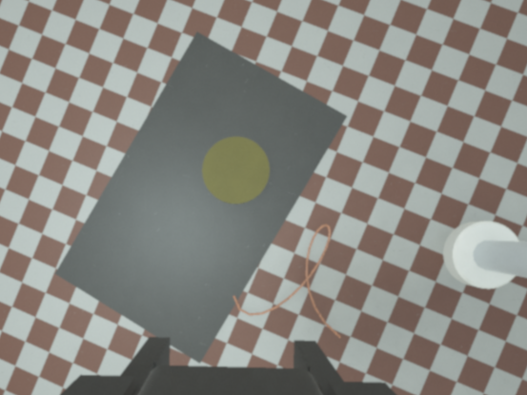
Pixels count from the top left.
- How much should the claw move across and up or down to aim at the coaster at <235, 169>? (Unit: centimetres) Answer in a sentence.
- To line the gripper up with the coaster, it should move 0.4 centimeters to the right and 14.8 centimeters up.
- Tell the distance of the fingers tips to point <86, 333>. (Unit: centimetres) Answer in a sentence.
- Right now, point <86, 333> is 36.0 centimeters from the gripper tips.
- From the tips of the fingers, how far forward along the approach axis is the coaster? (Unit: centimetres) Answer in a sentence.
- Along the gripper's pointing direction, the coaster lies ahead of the fingertips by 26.7 centimeters.
